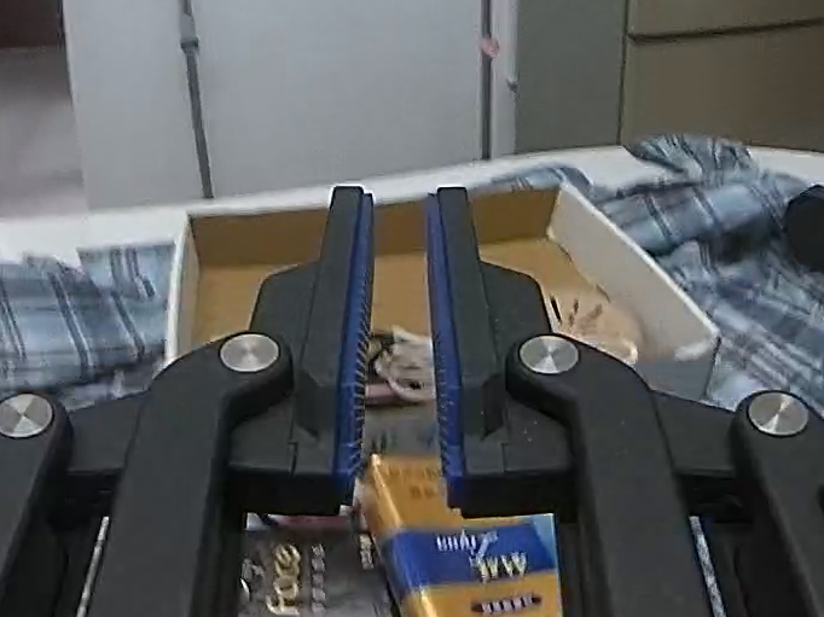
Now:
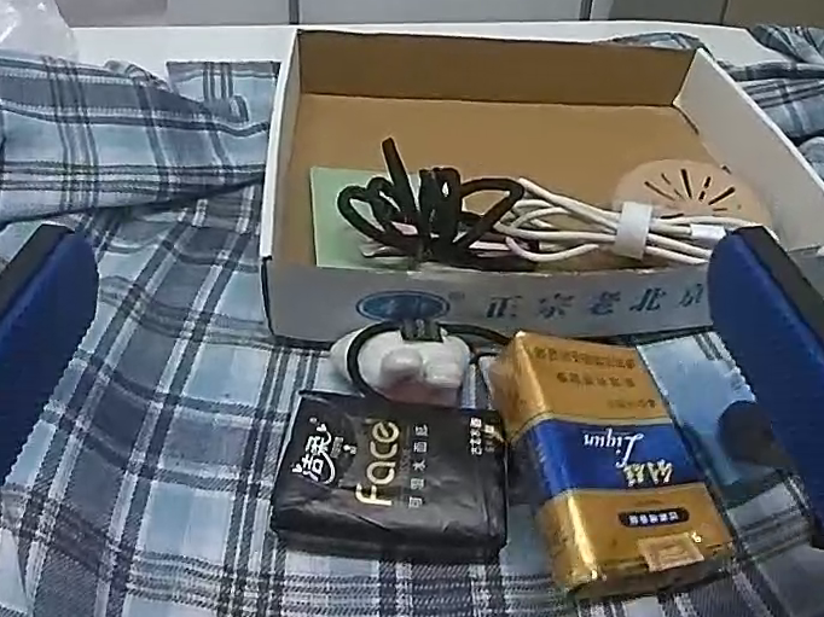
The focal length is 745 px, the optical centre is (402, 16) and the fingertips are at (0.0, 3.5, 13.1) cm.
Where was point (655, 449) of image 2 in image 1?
[508, 546]
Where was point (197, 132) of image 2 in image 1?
[109, 313]
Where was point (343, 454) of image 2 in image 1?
[253, 575]
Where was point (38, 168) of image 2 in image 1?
out of view
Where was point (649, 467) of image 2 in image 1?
[503, 561]
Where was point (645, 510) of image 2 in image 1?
[498, 597]
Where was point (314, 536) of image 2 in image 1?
out of view
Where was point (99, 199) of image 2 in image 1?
[28, 380]
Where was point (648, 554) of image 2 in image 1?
out of view
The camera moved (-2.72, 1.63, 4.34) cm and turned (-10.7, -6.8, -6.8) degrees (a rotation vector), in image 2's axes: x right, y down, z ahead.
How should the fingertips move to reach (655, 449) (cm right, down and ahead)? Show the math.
Match in image 1: (508, 546)
Lens distortion: too large to triangulate
Depth by eye ≈ 18.4 cm
Right of the camera ≈ 7.5 cm
Down from the camera ≈ 12.8 cm
Offset = (right, down, depth) - fingertips = (7.5, 12.8, 18.4) - (0.0, 3.5, 13.1) = (7.5, 9.3, 5.3) cm
Is that point where the fingertips would close? no
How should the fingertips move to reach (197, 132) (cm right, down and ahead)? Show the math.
Match in image 1: (109, 313)
Lens distortion: too large to triangulate
Depth by eye ≈ 34.9 cm
Right of the camera ≈ -9.9 cm
Down from the camera ≈ 5.6 cm
Offset = (right, down, depth) - fingertips = (-9.9, 5.6, 34.9) - (0.0, 3.5, 13.1) = (-9.9, 2.1, 21.8) cm
Is that point where the fingertips would close? no
